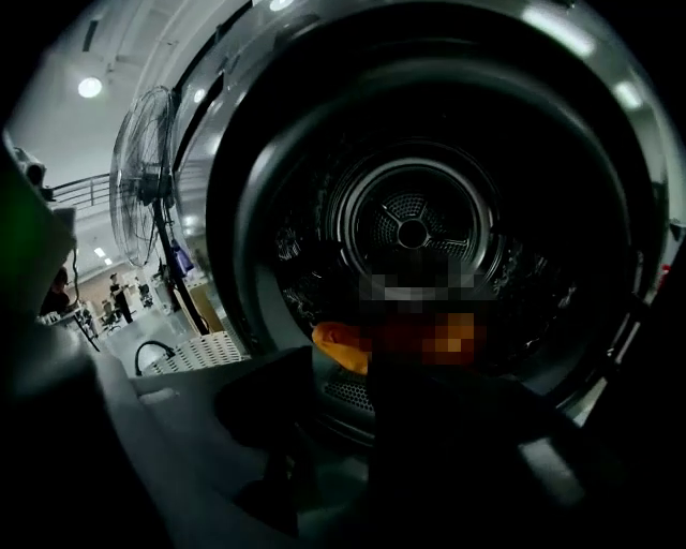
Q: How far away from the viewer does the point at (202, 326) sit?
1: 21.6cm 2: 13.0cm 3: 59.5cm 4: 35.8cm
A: 3
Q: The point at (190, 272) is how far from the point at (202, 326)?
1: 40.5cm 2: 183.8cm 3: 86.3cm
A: 3
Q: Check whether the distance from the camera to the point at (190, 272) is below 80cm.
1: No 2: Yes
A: 1
